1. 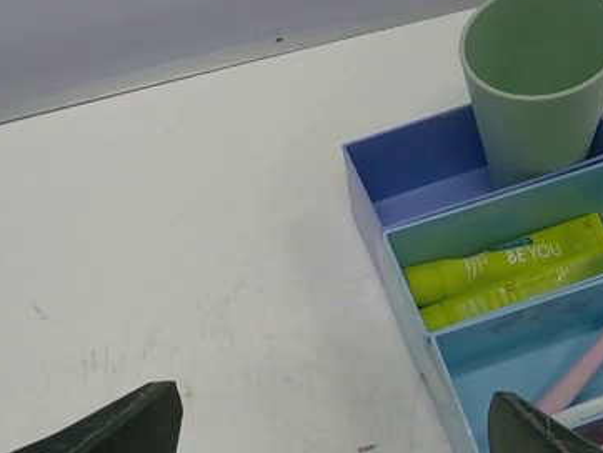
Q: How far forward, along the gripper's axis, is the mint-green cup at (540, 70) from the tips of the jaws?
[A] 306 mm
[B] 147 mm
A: [A]
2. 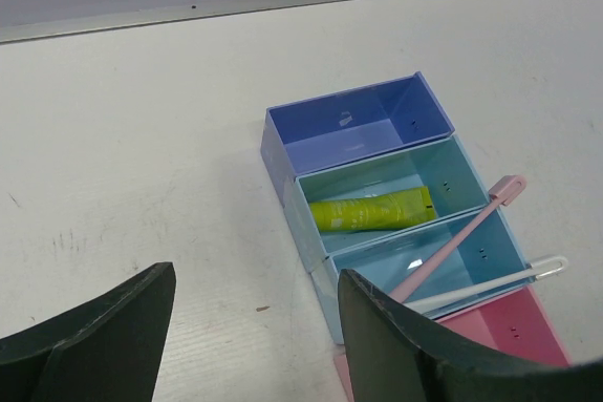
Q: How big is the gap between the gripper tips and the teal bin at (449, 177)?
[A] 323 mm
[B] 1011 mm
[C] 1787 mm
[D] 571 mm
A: [A]
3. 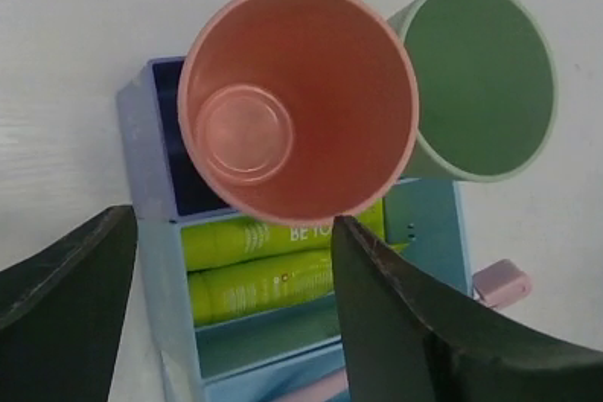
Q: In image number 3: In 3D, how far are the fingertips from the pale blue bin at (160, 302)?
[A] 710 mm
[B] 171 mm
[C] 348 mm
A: [B]
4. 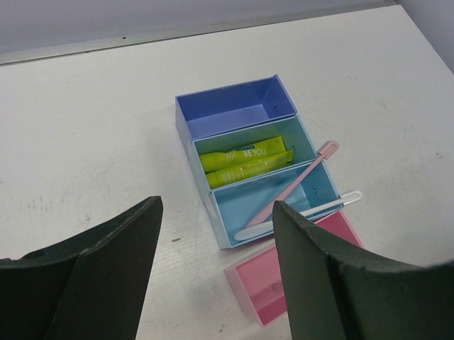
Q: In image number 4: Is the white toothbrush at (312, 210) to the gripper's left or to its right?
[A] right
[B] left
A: [A]
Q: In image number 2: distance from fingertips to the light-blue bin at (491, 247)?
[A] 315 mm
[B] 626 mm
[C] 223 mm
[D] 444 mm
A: [A]
